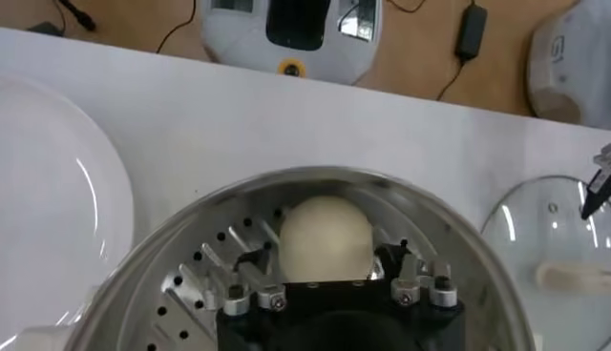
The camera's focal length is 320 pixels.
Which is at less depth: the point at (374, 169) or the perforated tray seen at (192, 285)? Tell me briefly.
The perforated tray seen at (192, 285).
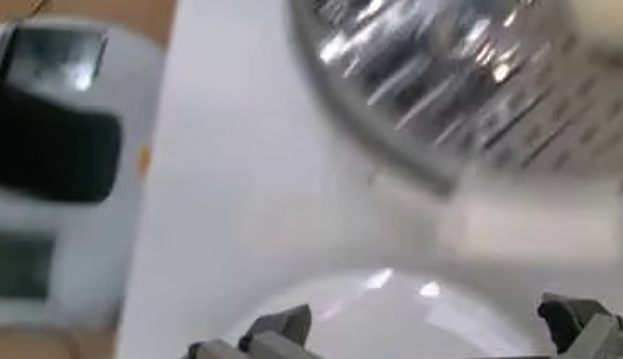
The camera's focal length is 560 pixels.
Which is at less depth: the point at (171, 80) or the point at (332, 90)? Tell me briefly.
The point at (332, 90).
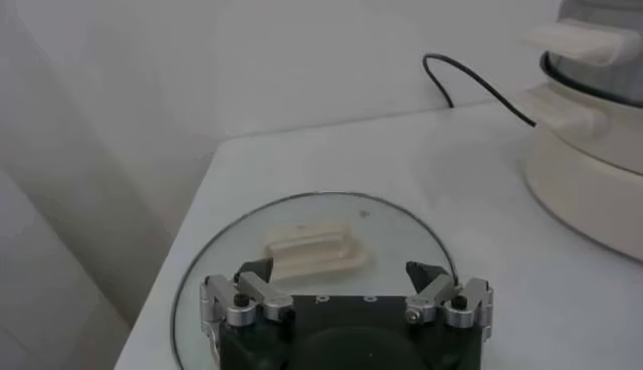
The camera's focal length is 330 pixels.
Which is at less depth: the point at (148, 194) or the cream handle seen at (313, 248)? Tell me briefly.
The cream handle seen at (313, 248).
